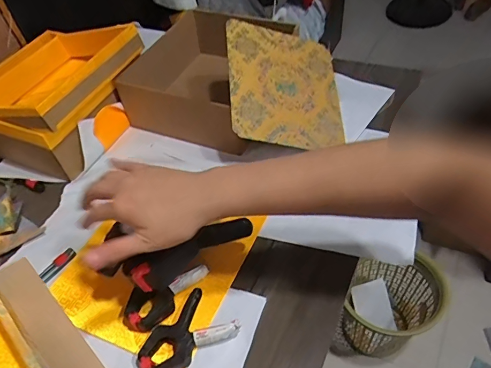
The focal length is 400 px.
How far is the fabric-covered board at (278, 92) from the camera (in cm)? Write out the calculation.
Edges: (286, 34), (287, 147)
Actual size: about 17.3 cm
Apparent size = sqrt((287 - 286)^2 + (147 - 34)^2) = 113 px
Depth = focal length * actual size / apparent size = 400 * 17.3 / 113 = 61.2 cm
